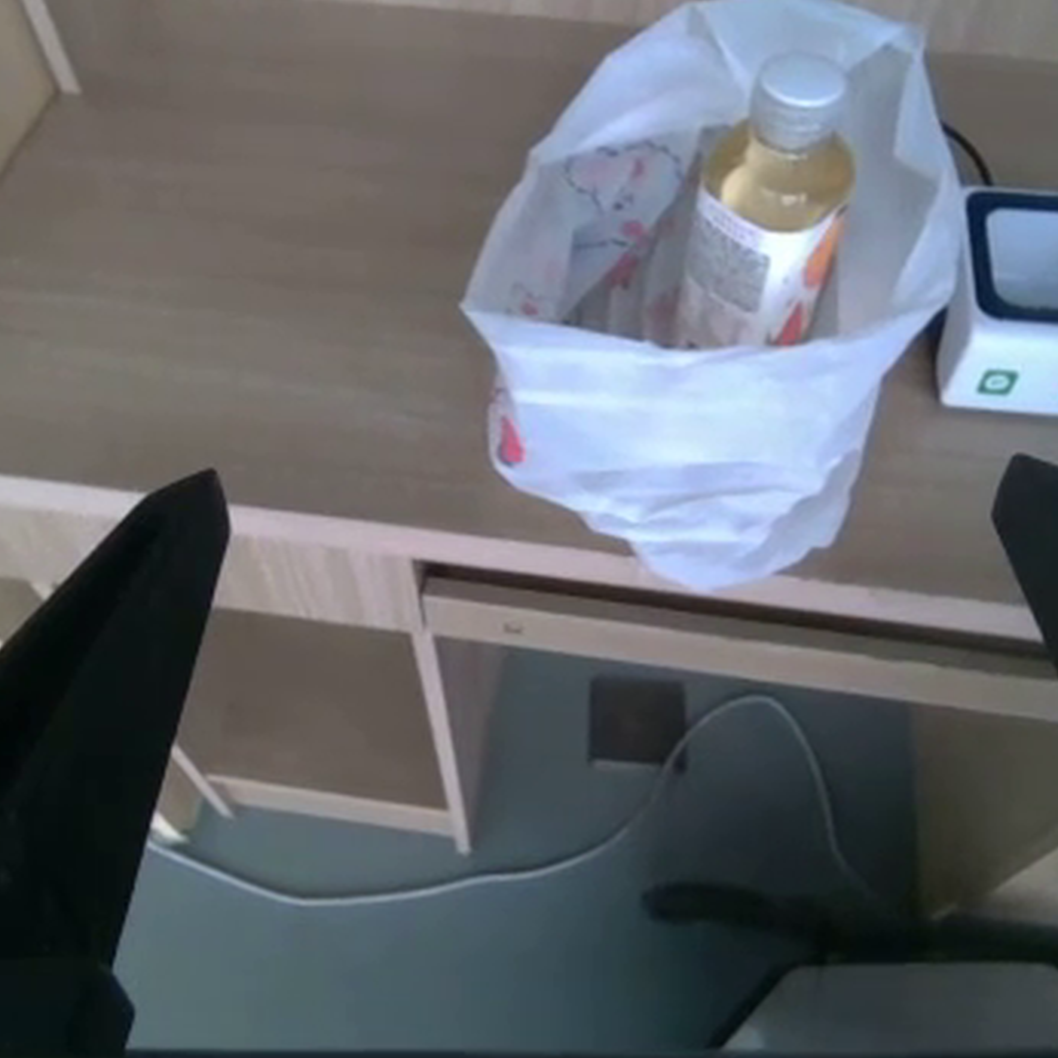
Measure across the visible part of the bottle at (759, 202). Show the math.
Physical size ≈ 6.7 cm
Opposite edges: (698, 190), (842, 219)
Size in pixels = sqrt((842 - 698)^2 + (219 - 190)^2) = 147 px
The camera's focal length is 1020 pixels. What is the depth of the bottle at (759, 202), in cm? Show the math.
Depth = focal length * physical size / size in pixels = 1020 * 6.7 / 147 = 46.5 cm
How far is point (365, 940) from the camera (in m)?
1.091
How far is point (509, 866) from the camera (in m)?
1.127
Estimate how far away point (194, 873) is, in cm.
113.1
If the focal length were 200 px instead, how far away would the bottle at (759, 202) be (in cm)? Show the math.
Depth = focal length * physical size / size in pixels = 200 * 6.7 / 147 = 9.1 cm
